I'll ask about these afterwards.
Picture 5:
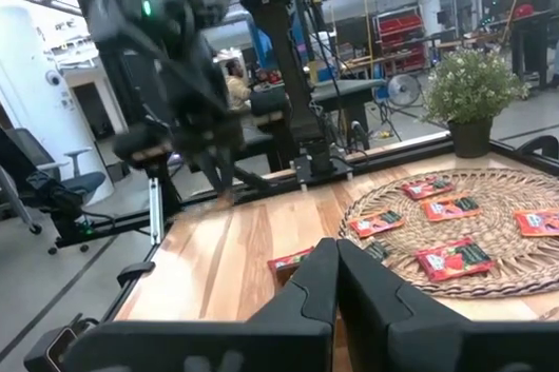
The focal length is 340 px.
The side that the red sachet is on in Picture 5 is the right.
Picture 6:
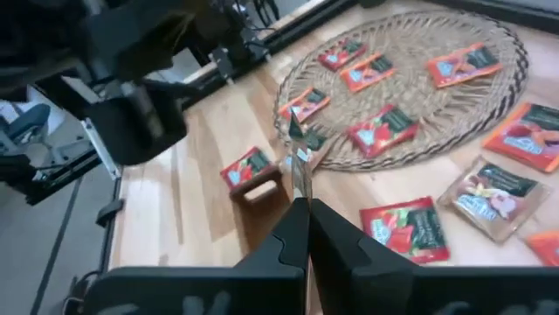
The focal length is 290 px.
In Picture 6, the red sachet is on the right.
